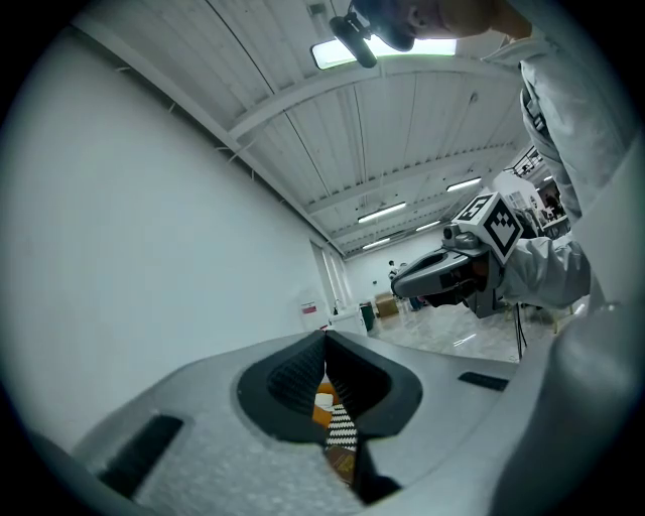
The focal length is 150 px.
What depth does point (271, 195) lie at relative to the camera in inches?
81.63

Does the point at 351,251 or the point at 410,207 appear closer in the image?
the point at 410,207

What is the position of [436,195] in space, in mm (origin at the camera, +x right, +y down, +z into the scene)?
(3478, -1899, 3810)

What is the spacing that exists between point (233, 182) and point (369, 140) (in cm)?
178.8

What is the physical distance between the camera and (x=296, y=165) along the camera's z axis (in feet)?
6.143

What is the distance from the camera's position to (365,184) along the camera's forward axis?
2.622 metres

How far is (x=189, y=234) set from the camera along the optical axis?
0.717 metres

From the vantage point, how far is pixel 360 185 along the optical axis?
104.20 inches

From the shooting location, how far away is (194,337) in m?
0.552

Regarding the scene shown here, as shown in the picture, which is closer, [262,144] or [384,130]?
[262,144]

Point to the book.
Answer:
(341, 462)

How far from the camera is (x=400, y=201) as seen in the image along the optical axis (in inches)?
146.77

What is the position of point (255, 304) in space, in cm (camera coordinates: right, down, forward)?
(-51.0, 36.3, 107.2)

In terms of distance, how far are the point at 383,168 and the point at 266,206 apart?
2073 millimetres

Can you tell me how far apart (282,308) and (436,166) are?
3.567m

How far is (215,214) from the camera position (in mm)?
955

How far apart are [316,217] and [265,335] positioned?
2814 mm

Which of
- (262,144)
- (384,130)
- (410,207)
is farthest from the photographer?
(410,207)
